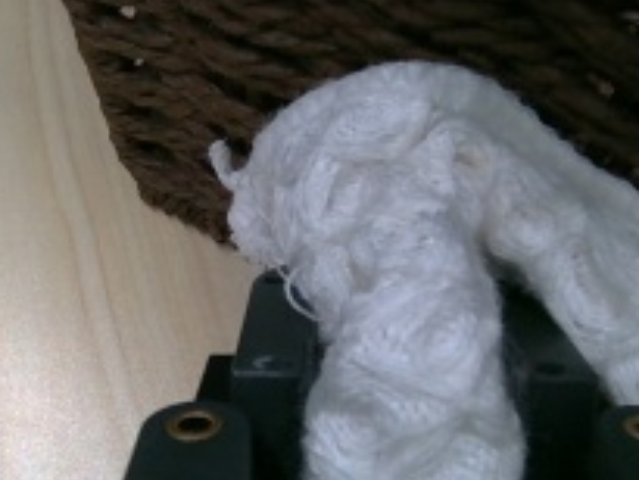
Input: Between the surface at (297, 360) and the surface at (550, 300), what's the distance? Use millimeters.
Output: 33 millimeters.
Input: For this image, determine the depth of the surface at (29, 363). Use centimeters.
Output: 13.4 centimeters.
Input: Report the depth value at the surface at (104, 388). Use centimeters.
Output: 13.3 centimeters.
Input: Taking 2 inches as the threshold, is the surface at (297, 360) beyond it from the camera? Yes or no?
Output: Yes.
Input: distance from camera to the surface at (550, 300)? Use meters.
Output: 0.084 meters.
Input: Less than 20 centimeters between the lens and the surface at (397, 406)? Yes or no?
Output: Yes.
